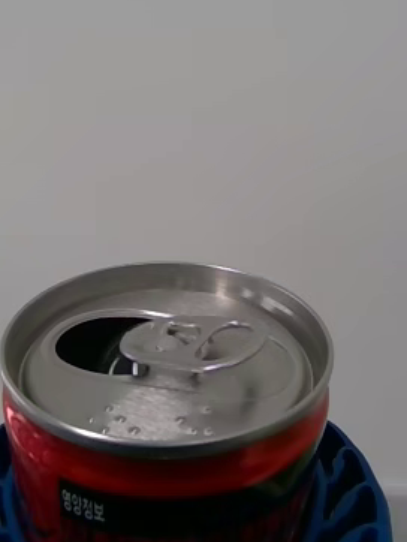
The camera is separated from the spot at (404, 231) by 28.8 centimeters.
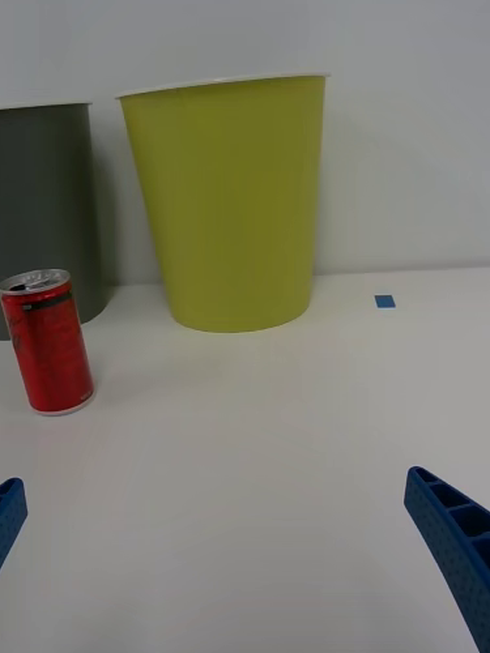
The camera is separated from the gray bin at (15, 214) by 48.6 centimeters.
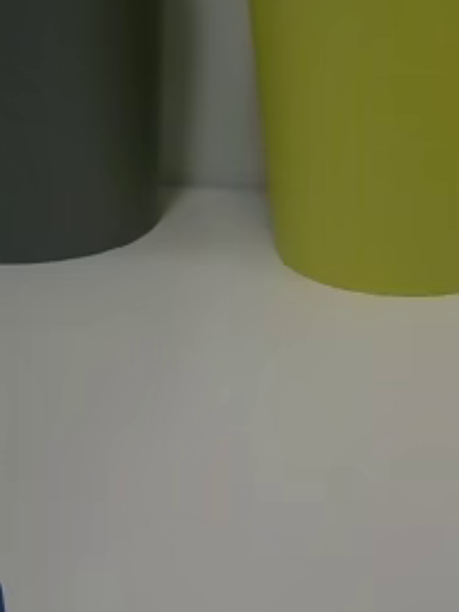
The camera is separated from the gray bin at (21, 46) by 49.3 centimeters.
